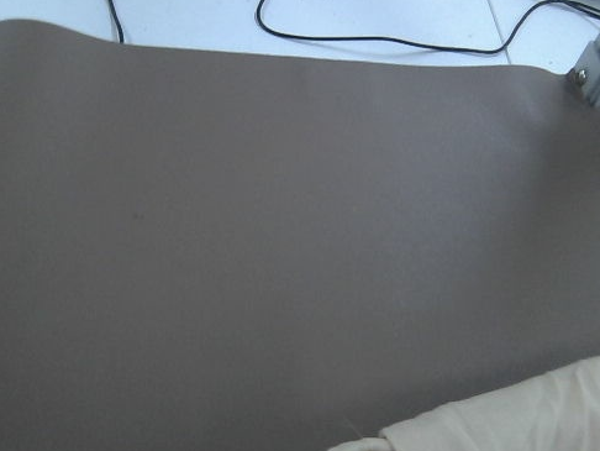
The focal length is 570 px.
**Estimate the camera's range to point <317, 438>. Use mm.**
Approx. 216 mm.

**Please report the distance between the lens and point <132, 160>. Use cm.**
Approx. 28.4 cm.

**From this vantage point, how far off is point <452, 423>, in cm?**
Approx. 21.0 cm.

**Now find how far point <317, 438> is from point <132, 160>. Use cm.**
Approx. 15.8 cm.

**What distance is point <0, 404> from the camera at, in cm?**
Approx. 21.2 cm.

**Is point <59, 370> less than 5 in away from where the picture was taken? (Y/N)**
N.

